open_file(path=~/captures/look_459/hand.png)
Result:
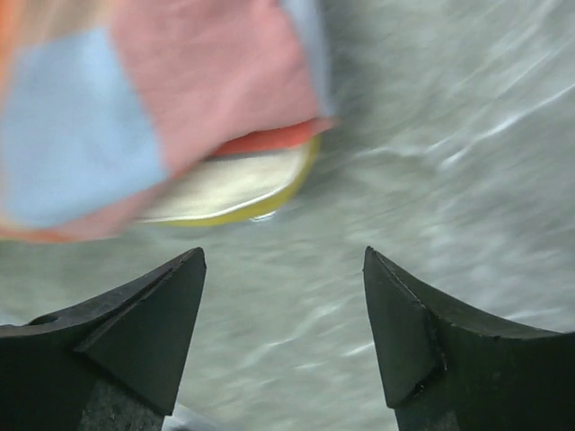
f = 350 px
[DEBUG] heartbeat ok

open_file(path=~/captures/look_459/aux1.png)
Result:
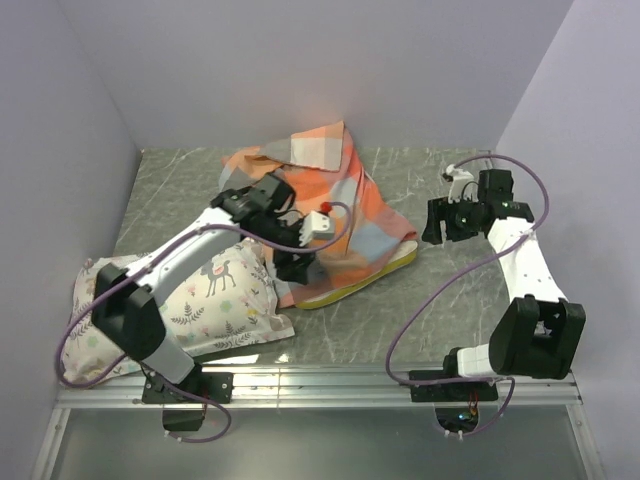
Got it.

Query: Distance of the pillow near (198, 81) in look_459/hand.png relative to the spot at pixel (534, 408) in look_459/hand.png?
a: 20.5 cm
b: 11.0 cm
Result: a
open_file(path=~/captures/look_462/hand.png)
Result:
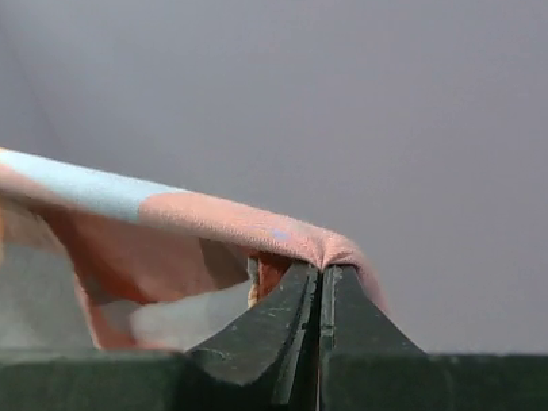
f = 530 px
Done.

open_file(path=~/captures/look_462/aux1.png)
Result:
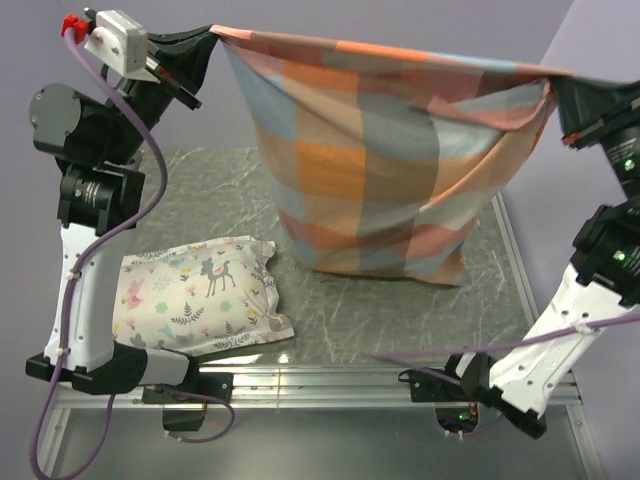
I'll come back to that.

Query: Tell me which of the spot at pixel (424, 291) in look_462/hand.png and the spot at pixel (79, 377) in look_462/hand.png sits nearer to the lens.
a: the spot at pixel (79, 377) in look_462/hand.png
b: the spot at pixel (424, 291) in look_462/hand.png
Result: a
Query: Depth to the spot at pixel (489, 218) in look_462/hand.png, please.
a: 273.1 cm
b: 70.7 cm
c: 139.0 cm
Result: b
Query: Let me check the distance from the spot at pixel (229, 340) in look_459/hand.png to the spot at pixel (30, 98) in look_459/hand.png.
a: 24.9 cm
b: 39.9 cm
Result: a
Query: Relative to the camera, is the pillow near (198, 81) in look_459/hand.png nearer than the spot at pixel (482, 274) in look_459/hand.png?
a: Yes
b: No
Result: a
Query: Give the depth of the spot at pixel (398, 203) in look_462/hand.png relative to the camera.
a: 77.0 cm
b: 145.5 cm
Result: a
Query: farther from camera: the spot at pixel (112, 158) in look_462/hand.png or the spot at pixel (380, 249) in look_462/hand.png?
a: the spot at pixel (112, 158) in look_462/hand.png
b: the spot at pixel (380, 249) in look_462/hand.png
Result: a
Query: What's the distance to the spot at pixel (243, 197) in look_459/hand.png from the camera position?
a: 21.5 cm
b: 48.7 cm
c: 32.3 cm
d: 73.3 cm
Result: a
